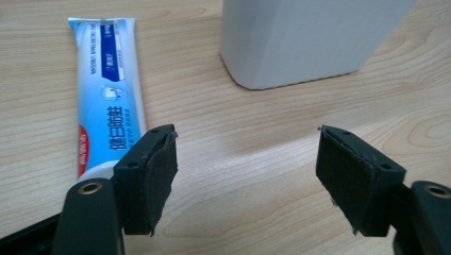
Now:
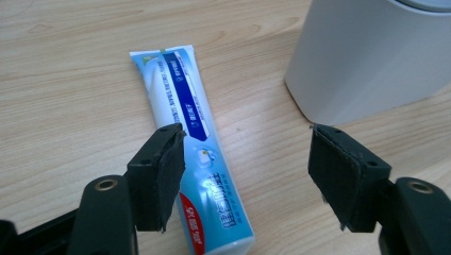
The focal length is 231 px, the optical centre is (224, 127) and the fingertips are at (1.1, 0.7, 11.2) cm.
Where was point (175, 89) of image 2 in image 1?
[100, 43]
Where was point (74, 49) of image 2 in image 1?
[12, 13]
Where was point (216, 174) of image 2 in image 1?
[118, 107]
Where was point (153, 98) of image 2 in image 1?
[80, 52]
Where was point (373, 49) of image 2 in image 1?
out of view
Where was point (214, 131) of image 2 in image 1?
[132, 78]
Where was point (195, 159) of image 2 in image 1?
[99, 94]
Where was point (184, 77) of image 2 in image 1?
[113, 34]
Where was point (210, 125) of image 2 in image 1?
[128, 73]
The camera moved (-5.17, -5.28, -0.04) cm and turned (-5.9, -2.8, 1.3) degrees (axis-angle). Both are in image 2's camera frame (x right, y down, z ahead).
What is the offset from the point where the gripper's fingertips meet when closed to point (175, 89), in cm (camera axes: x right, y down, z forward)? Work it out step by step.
Same point in image 1: (100, 43)
Lens distortion: small
Without the rotation = (100, 43) rotated by (5.9, 2.8, -1.3) degrees = (107, 20)
Parallax in y = 20 - 89 = -69 px
Pixels from centre = 20 - 127 = -107 px
Depth = (focal length × move down - pixels from centre × move ahead) / parallax = (231 × (-5.28) - (-107) × (-0.04)) / (-69) = (-1219.68 - 4.28) / (-69) = -1223.96 / (-69) = 17.7 cm
Right of the camera = (x - centre x) × depth / focal length = (175 - 224) × 17.7 / 231 = -3.8 cm
Down from the camera = (y - centre y) × depth / focal length = (89 - 127) × 17.7 / 231 = -2.9 cm
From the fingertips = (right, down, depth) - fingertips = (-3.8, -2.9, 17.7) - (1.1, 0.7, 11.2) = (-4.9, -3.6, 6.5) cm
Would the fingertips close on that exact spot? no
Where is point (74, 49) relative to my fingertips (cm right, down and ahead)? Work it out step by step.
Same point in image 1: (12, 13)
Lens distortion: small
Without the rotation = (12, 13) rotated by (5.9, 2.8, -1.3) degrees = (18, -7)
Parallax in x = 18 - 74 = -56 px
Pixels from centre = 18 - 224 = -206 px
Depth = (focal length × move right - pixels from centre × move ahead) / parallax = (231 × (-5.17) - (-206) × (-0.04)) / (-56) = (-1194.27 - 8.24) / (-56) = -1202.51 / (-56) = 21.5 cm
Right of the camera = (x - centre x) × depth / focal length = (74 - 224) × 21.5 / 231 = -14.0 cm
Down from the camera = (y - centre y) × depth / focal length = (49 - 127) × 21.5 / 231 = -7.3 cm
From the fingertips = (right, down, depth) - fingertips = (-14.0, -7.3, 21.5) - (1.1, 0.7, 11.2) = (-15.1, -8.0, 10.3) cm
Would the fingertips close on that exact spot? no
